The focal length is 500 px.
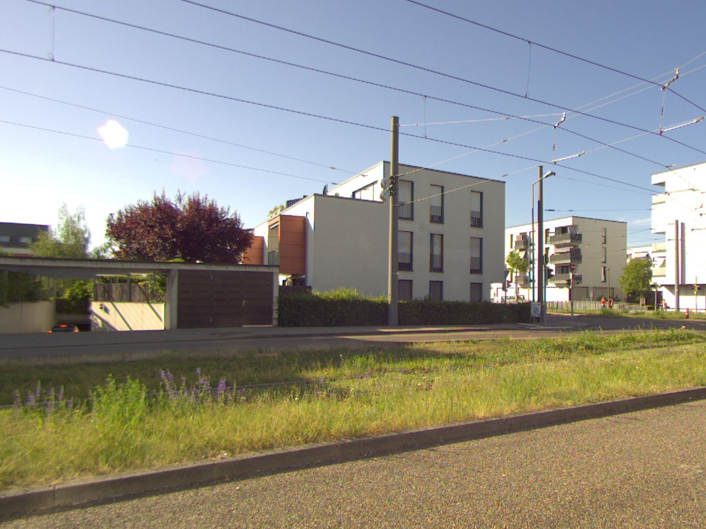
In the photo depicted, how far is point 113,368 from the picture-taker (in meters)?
9.73

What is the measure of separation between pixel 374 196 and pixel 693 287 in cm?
4672

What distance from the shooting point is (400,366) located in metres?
9.97

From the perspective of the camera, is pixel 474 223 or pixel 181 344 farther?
pixel 474 223

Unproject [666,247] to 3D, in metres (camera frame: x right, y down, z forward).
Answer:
(37.65, -2.02, 56.95)

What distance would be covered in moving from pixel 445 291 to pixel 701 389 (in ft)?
79.6

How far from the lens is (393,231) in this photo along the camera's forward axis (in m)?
24.6

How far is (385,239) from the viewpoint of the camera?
2932 cm

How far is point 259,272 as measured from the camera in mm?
22247

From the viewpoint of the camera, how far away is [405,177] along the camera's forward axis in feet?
99.1

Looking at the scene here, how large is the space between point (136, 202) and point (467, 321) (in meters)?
20.3

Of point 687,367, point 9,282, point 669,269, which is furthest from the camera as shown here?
point 669,269

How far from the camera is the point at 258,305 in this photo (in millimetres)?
22154

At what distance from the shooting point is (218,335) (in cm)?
1820

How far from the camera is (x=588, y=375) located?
268 inches

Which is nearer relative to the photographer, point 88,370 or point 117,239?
point 88,370

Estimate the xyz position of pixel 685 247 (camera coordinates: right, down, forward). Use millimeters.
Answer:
(38573, -1956, 54626)

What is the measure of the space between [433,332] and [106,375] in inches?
465

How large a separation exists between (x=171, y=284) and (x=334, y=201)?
33.6 feet

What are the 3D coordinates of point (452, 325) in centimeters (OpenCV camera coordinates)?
(462, 271, 2280)

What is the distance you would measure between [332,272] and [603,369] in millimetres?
20132

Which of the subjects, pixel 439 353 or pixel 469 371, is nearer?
pixel 469 371

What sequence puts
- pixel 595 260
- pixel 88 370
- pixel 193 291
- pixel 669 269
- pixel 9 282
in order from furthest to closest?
pixel 595 260
pixel 669 269
pixel 9 282
pixel 193 291
pixel 88 370
